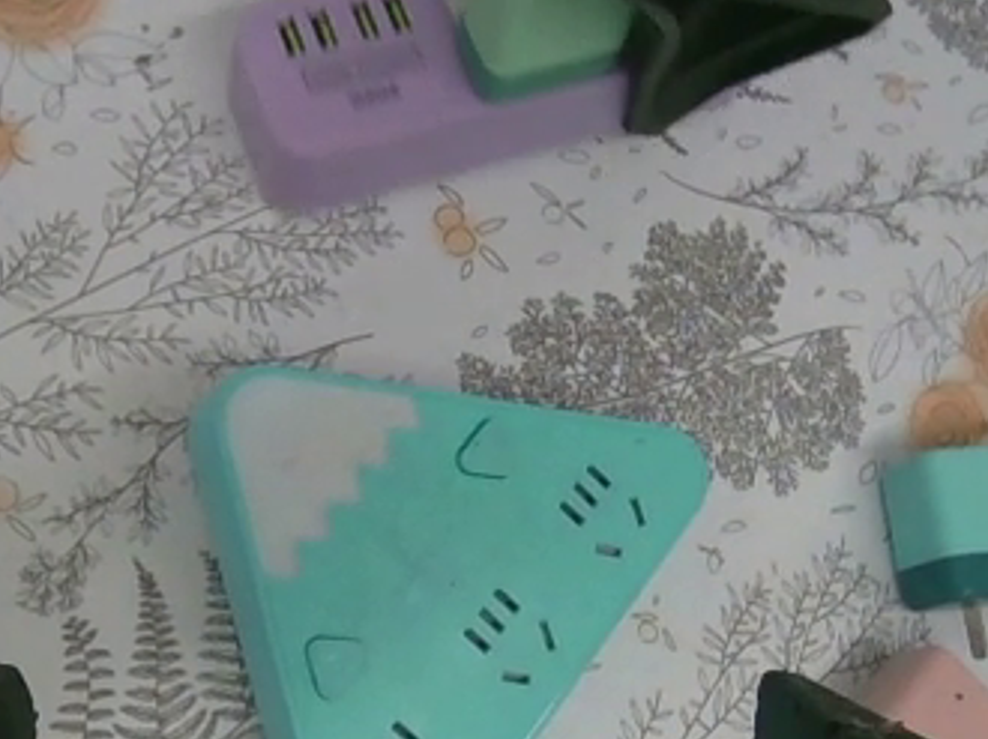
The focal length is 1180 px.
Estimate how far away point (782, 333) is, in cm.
36.2
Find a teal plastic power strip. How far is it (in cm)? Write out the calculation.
Pixel: (438, 554)
Edge pixels: (192, 440), (559, 702)
Span in the image = sqrt((559 - 192)^2 + (702 - 440)^2) = 451 px
Actual span ≈ 11.2 cm
Depth = focal length * actual span / span in the image = 1180 * 11.2 / 451 = 29.3 cm
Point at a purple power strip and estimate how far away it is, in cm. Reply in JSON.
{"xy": [351, 100], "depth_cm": 31.6}
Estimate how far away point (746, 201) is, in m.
0.369
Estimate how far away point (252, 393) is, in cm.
27.7
